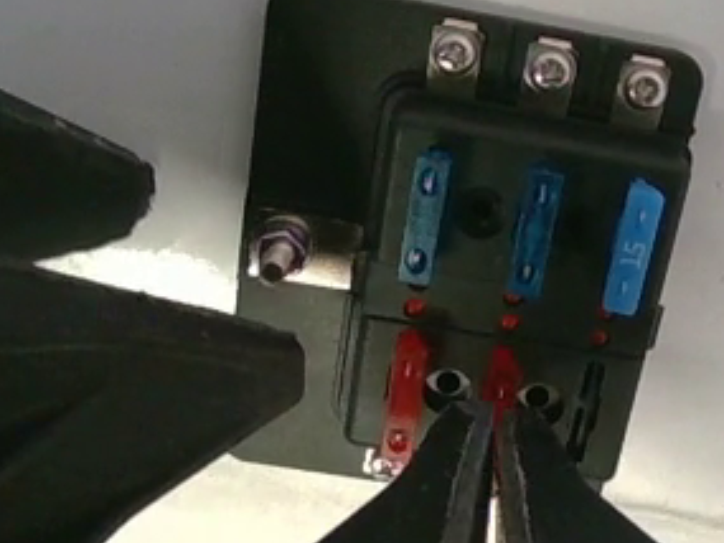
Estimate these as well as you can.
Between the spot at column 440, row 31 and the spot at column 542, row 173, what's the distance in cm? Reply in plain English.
The real-world distance between the spot at column 440, row 31 and the spot at column 542, row 173 is approximately 3 centimeters.

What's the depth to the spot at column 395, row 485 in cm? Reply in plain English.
The z-distance from the camera to the spot at column 395, row 485 is 11 centimeters.

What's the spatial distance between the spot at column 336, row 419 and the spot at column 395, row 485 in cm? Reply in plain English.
From the spot at column 336, row 419 to the spot at column 395, row 485 it is 8 centimeters.

